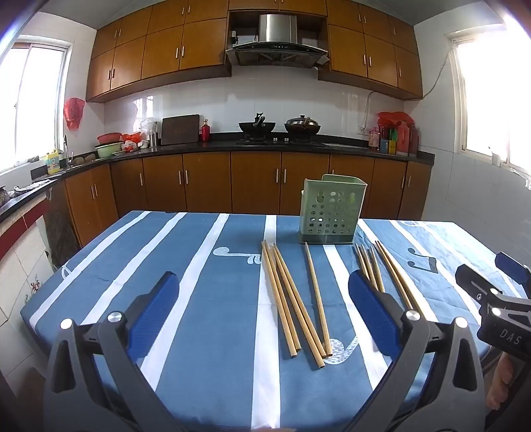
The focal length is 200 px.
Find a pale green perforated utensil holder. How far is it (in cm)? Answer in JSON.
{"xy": [332, 200], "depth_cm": 39.1}
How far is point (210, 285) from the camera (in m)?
0.30
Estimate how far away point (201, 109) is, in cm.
177.1
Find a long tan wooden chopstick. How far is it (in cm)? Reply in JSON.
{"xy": [264, 248], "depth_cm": 40.5}
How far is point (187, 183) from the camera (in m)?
1.49
